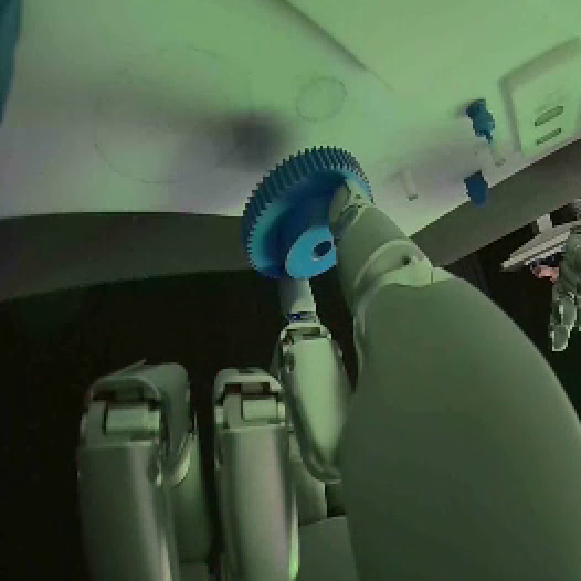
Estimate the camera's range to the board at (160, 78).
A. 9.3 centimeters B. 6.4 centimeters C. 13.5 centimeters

A

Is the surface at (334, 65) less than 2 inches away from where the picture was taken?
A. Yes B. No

B

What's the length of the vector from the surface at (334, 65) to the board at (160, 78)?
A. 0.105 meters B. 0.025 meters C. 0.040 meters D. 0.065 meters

D

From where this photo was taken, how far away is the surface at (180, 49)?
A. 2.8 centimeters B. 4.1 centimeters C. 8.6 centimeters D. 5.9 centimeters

C

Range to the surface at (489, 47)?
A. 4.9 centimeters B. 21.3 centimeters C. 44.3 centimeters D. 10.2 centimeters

D

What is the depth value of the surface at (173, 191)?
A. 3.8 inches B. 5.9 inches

B

